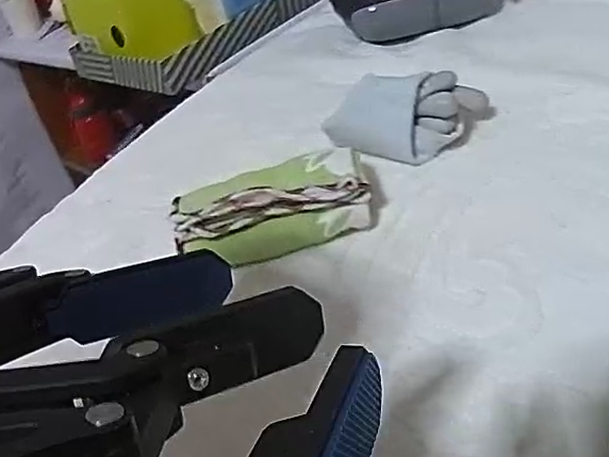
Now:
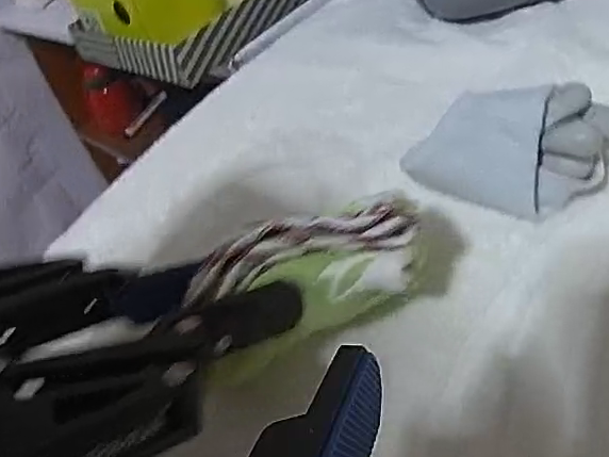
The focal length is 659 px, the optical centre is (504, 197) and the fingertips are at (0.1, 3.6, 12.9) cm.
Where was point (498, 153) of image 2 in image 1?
[386, 116]
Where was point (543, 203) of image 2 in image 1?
[420, 152]
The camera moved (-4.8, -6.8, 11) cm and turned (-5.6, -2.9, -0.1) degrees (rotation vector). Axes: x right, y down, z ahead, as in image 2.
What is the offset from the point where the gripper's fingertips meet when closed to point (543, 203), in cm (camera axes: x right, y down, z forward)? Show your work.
Match in image 1: (420, 152)
Lens distortion: small
With the camera's turn undone = (420, 152) rotated by (5.6, 2.9, 0.1) degrees = (453, 87)
Shift in y = 87 − 203 = -116 px
Pixels from centre = 87 − 197 = -110 px
Depth = (focal length × move down − pixels from centre × move ahead) ÷ shift = (659 × (-6.8) − (-110) × 11) ÷ (-116) = (-4481.2 − (-1210)) ÷ (-116) = -3271.2 ÷ (-116) = 28.2 cm
Right of the camera = (x − centre x) × depth ÷ focal length = (543 − 504) × 28.2 ÷ 659 = 1.7 cm
Down from the camera = (y − centre y) × depth ÷ focal length = (203 − 197) × 28.2 ÷ 659 = 0.3 cm
From the fingertips = (right, down, depth) − fingertips = (1.7, 0.3, 28.2) − (0.1, 3.6, 12.9) = (1.6, -3.3, 15.3) cm
Is that point where the fingertips would close? no
